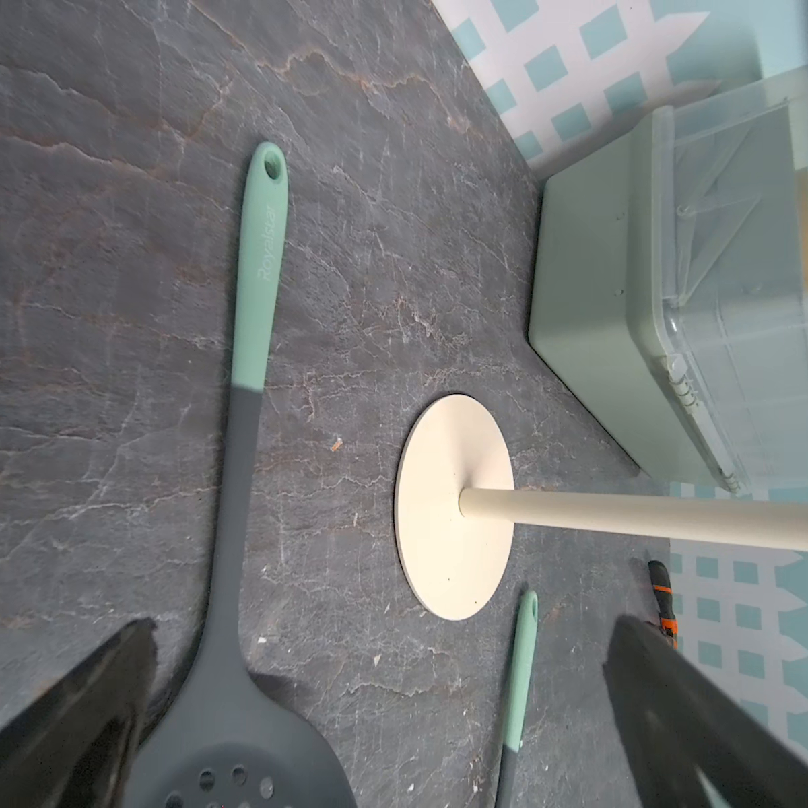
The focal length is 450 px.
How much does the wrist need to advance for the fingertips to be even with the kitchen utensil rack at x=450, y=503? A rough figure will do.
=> Approx. 176 mm
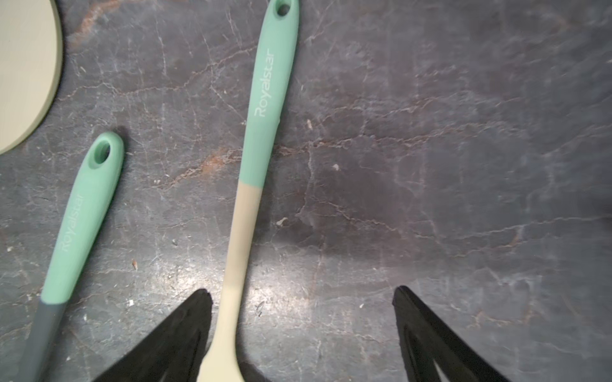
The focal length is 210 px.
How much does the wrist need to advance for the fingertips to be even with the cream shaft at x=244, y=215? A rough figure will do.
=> Approx. 40 mm
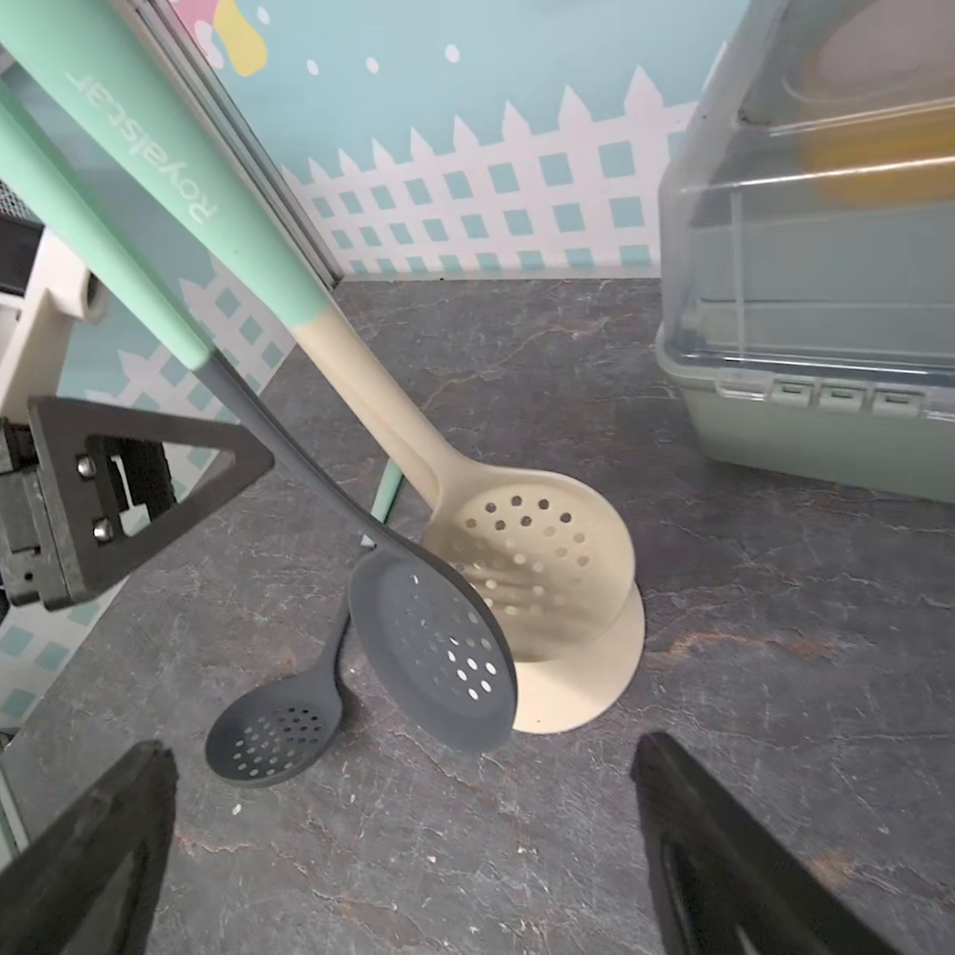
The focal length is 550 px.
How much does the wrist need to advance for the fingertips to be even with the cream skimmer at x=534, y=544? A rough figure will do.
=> Approx. 166 mm
